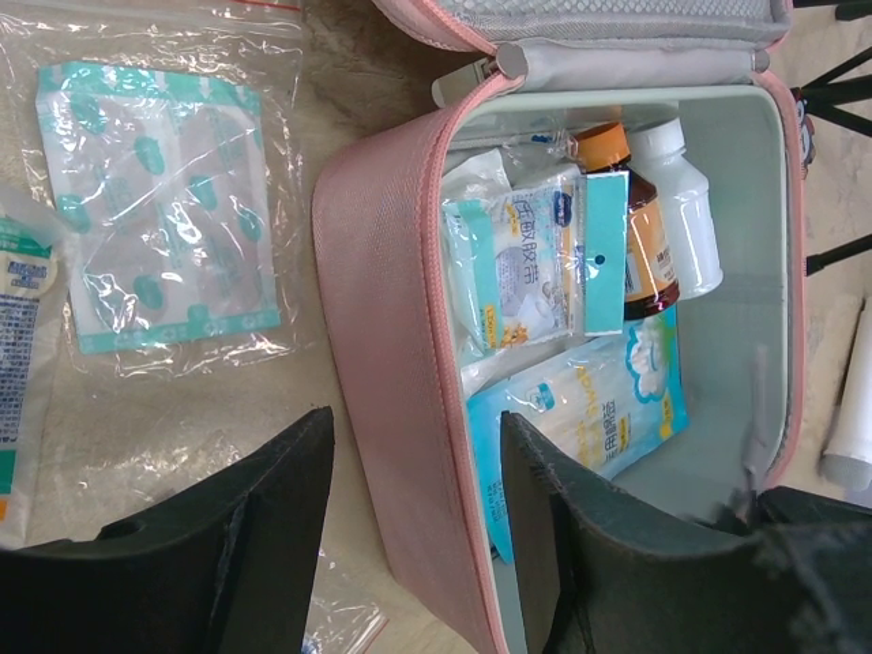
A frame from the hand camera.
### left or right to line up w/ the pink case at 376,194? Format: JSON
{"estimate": "left"}

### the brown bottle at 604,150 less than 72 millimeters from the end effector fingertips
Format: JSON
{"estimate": false}

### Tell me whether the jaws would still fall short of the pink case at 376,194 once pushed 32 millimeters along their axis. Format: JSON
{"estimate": true}

